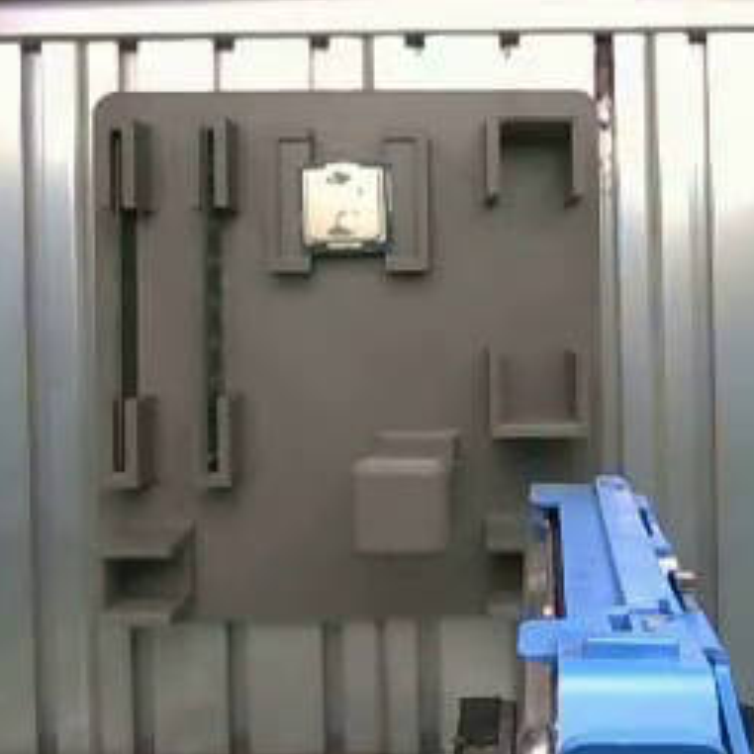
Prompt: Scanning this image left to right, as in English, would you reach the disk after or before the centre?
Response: after

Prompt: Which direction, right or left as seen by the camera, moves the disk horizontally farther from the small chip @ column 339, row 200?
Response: right

